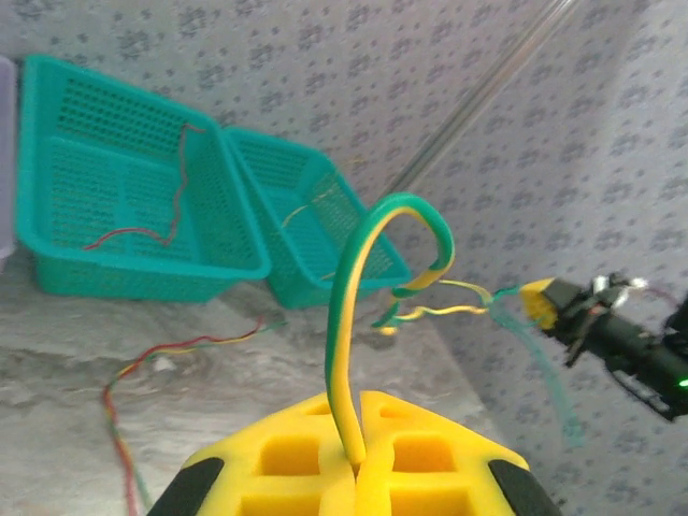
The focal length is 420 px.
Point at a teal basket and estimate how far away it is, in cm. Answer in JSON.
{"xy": [99, 144], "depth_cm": 63.2}
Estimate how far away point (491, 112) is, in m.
0.936
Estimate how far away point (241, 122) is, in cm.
75.6
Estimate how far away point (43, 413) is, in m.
0.373
